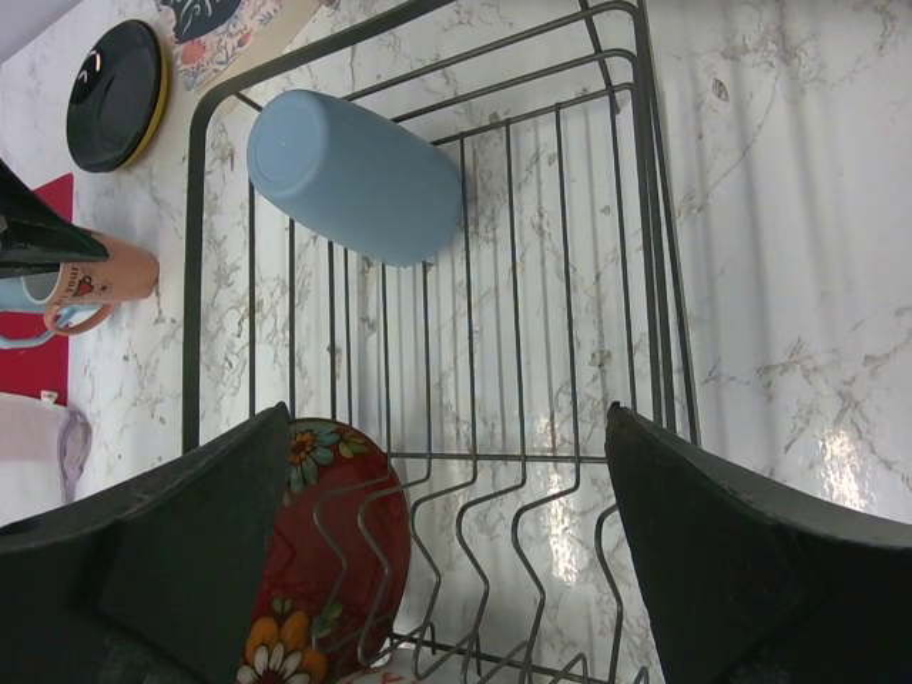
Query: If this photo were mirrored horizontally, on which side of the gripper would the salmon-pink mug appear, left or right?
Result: Right
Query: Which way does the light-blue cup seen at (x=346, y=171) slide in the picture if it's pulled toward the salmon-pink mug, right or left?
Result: Left
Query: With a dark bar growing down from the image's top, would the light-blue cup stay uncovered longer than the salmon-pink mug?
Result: No
